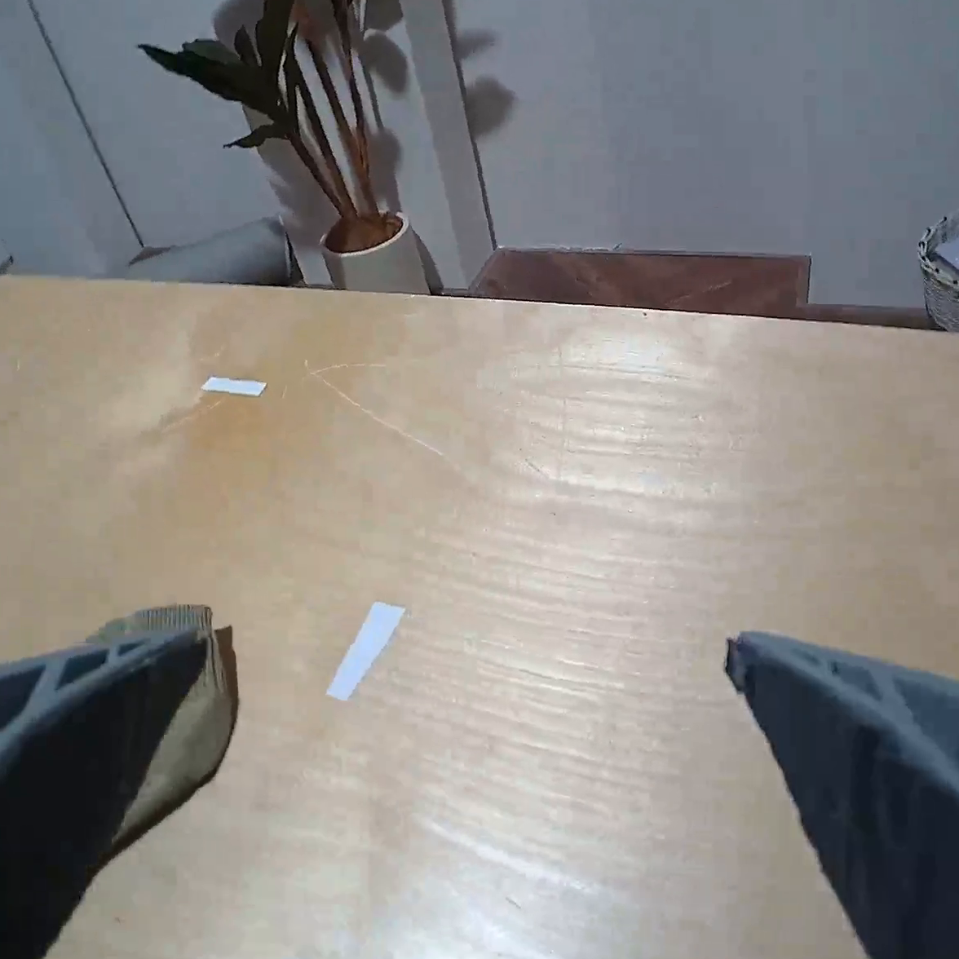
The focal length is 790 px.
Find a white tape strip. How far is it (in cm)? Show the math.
Location: (379, 626)
Endpoints: (339, 699), (391, 604)
Span in the image = sqrt((391 - 339)^2 + (699 - 604)^2) = 108 px
Physical span: about 4.2 cm
Depth = focal length * physical span / span in the image = 790 * 4.2 / 108 = 30.7 cm
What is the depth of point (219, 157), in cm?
225.2
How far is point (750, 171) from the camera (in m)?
1.703
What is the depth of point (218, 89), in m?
1.584
